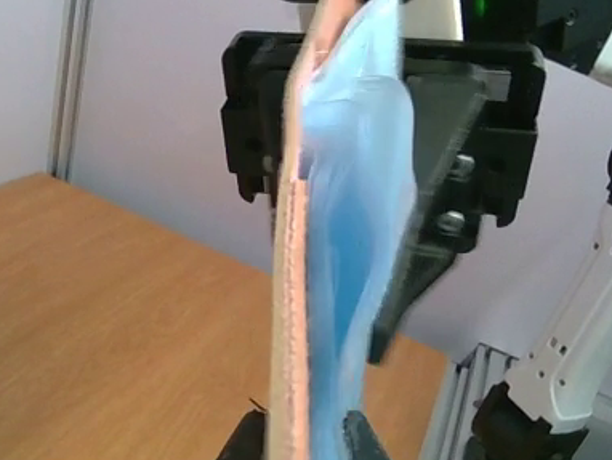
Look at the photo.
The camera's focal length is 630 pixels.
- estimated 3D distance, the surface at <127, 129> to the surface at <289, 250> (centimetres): 93.9
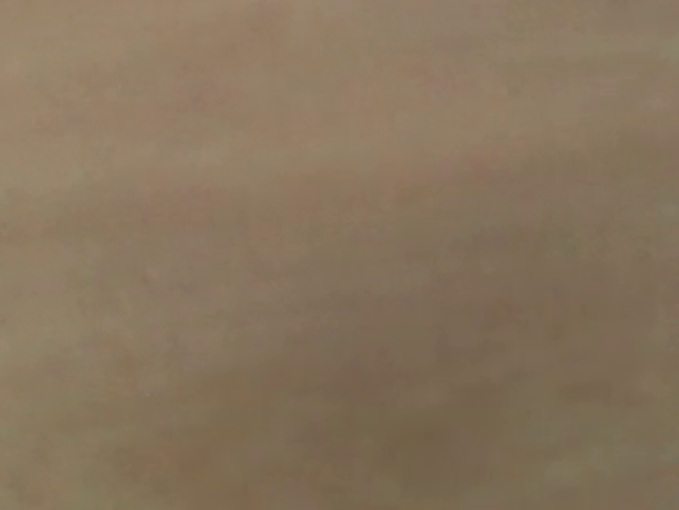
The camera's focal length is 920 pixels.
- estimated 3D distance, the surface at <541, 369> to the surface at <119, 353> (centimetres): 12.4
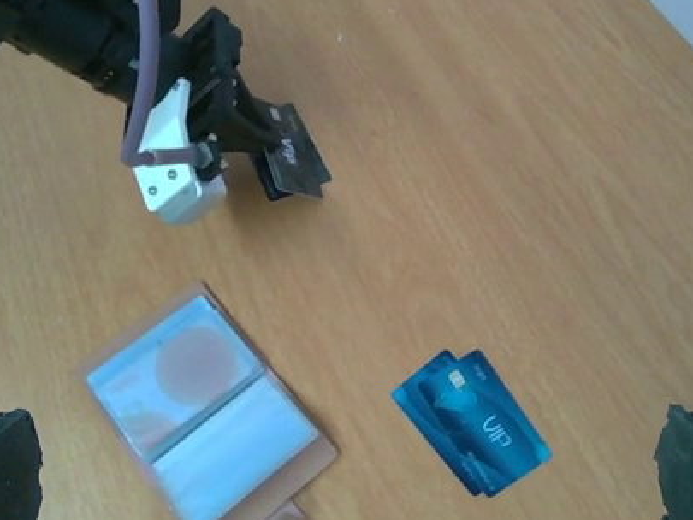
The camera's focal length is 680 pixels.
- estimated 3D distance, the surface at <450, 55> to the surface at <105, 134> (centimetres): 30.9
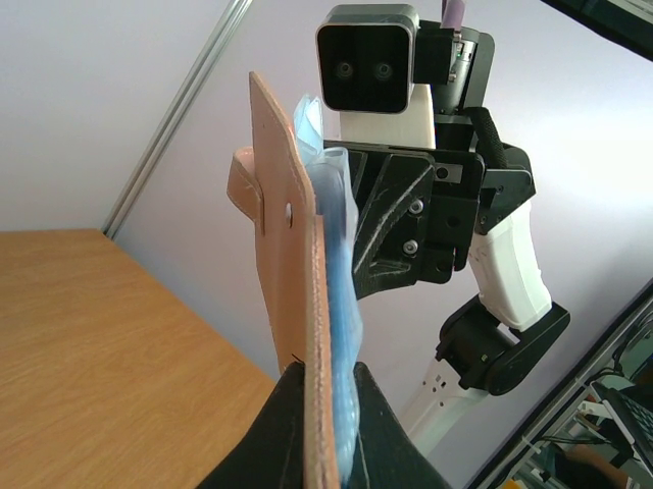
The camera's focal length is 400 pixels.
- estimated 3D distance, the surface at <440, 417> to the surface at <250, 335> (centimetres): 52.8
